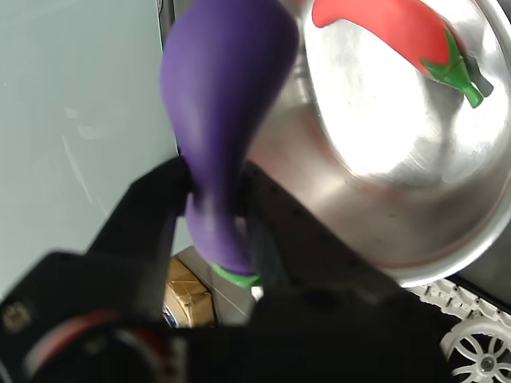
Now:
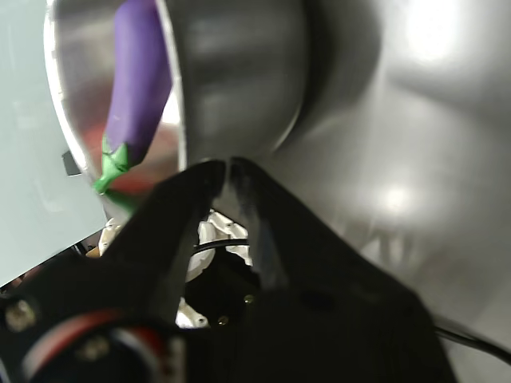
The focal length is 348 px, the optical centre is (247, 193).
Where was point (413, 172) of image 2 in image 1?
out of view
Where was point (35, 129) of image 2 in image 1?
[118, 142]
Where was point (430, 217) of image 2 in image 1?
out of view
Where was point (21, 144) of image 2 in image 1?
[101, 159]
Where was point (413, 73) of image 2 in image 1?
out of view
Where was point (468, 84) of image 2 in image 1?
out of view
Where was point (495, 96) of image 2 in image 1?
out of view
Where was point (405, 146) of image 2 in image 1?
out of view
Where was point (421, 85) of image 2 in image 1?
out of view
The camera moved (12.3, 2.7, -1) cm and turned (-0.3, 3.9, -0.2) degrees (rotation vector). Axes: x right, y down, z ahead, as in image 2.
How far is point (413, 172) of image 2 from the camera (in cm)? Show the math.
Same point in image 1: out of view, so can't triangulate
Depth by eye ≈ 17.0 cm
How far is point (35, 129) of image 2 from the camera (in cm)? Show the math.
Same point in image 1: (118, 142)
Lens distortion: too large to triangulate
Depth by eye ≈ 44.1 cm
